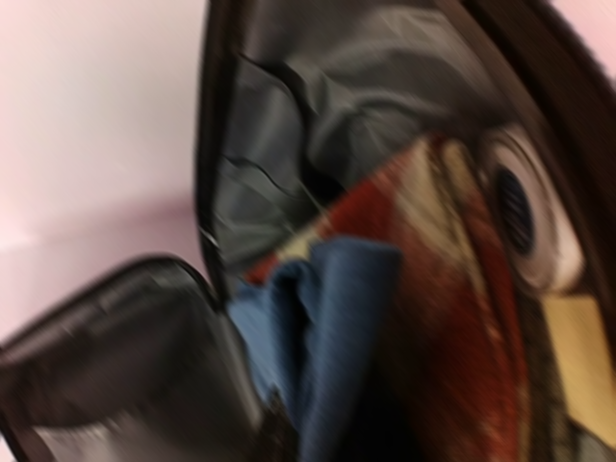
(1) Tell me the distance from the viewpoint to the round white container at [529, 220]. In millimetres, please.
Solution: 92
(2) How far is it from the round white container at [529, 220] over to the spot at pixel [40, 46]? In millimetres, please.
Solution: 322
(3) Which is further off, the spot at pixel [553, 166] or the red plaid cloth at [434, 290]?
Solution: red plaid cloth at [434, 290]
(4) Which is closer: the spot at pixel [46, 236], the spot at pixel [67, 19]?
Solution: spot at pixel [67, 19]
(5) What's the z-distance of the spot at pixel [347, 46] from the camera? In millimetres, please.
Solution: 160
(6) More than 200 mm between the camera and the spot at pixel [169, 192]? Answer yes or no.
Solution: yes
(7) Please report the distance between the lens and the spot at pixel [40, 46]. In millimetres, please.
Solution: 174
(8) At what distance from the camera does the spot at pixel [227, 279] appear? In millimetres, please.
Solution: 401
